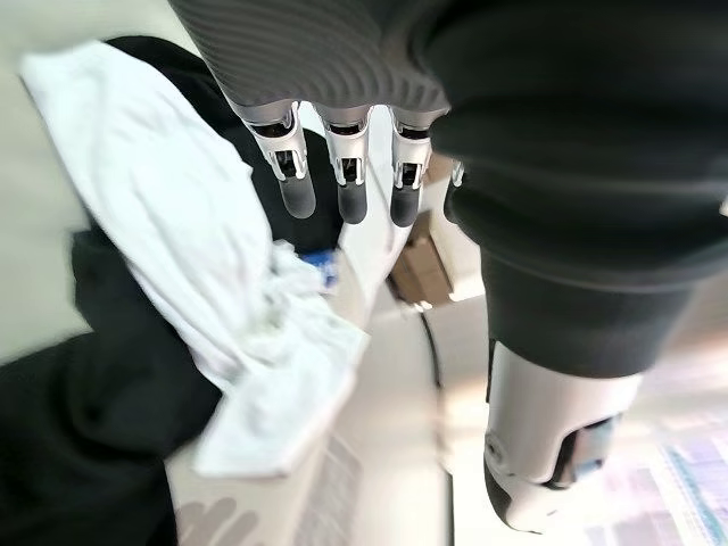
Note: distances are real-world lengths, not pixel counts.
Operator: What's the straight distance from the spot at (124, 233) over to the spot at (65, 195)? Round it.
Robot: roughly 0.04 m
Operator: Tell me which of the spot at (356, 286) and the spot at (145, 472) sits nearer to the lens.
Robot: the spot at (145, 472)
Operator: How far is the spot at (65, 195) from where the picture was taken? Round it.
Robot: roughly 0.24 m
